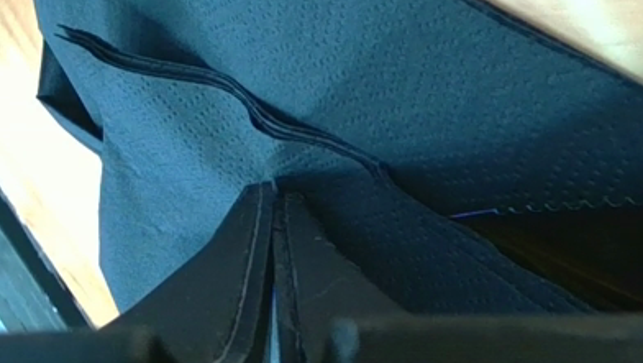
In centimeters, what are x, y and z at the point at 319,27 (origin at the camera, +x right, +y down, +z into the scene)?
(-0.1, -2.6, 11.7)

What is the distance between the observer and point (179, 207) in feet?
0.60

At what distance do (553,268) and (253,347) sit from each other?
5.5 cm

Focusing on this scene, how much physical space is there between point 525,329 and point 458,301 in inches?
3.20

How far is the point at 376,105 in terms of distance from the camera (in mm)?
118

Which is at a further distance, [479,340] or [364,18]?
[364,18]

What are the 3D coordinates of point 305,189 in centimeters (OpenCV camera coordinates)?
(-0.3, 0.1, 13.9)

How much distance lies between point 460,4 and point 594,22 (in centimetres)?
1.8

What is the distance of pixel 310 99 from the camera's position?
0.13 meters

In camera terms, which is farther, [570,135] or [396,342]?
[570,135]

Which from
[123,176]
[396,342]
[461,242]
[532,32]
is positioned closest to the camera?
[396,342]

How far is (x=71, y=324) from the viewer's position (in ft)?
1.16

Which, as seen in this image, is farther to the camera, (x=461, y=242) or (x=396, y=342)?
(x=461, y=242)

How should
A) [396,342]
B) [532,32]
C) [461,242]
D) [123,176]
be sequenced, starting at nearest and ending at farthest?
[396,342]
[532,32]
[461,242]
[123,176]

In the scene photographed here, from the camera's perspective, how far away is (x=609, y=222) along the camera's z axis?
0.327 ft

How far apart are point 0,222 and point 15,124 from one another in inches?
4.25

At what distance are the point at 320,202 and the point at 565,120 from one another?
53 millimetres

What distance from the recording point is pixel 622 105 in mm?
89

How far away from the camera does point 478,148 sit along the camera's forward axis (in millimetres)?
108

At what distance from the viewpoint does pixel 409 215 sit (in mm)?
121

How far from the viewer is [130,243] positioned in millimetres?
214

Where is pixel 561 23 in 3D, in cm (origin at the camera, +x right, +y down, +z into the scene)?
(3.0, -2.0, 9.0)

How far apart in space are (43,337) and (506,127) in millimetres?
81
